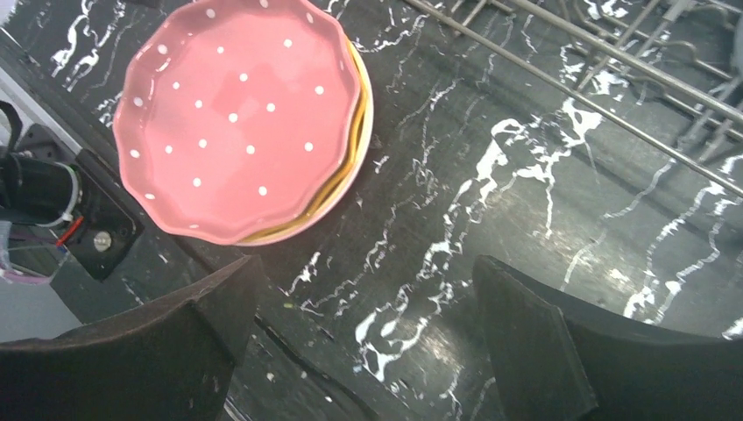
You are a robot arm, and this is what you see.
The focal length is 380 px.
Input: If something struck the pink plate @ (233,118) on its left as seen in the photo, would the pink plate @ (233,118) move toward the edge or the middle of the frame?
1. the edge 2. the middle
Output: 2
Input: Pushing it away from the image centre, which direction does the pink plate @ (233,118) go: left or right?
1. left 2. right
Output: 1
